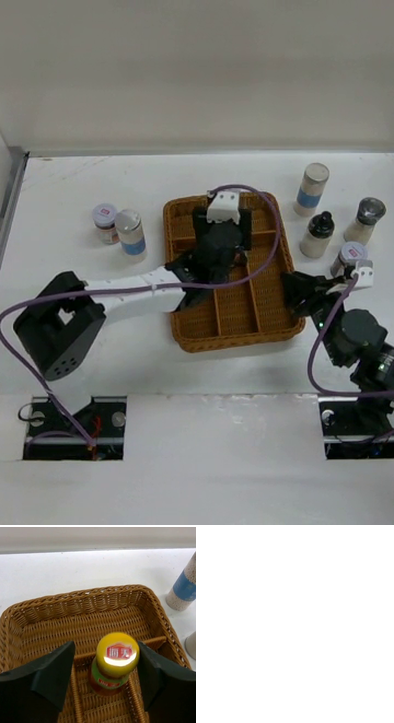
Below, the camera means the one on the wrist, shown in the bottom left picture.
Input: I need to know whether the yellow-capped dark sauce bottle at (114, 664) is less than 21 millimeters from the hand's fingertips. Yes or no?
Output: No
